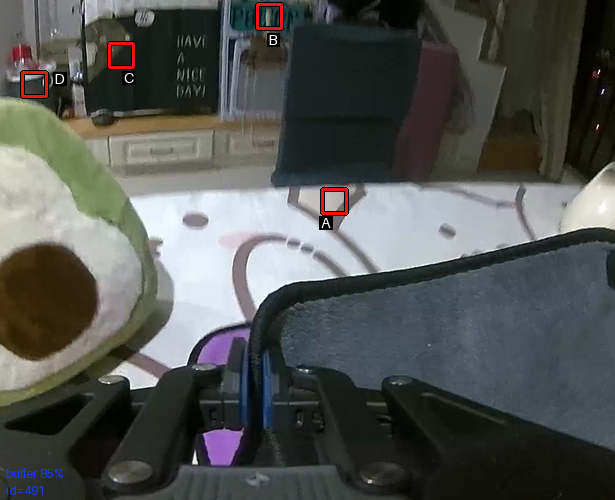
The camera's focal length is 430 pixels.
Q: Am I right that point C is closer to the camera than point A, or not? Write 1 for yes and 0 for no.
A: 0
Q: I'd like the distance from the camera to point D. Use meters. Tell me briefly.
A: Point D sits 1.49 meters from the camera.
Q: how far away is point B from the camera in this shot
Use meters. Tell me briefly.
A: The camera depth at point B is 1.63 meters.
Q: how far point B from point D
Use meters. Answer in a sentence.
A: The real-world distance between point B and point D is approximately 1.08 meters.
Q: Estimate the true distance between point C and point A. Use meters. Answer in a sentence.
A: Taking depth into account, point C and point A are 1.61 meters apart.
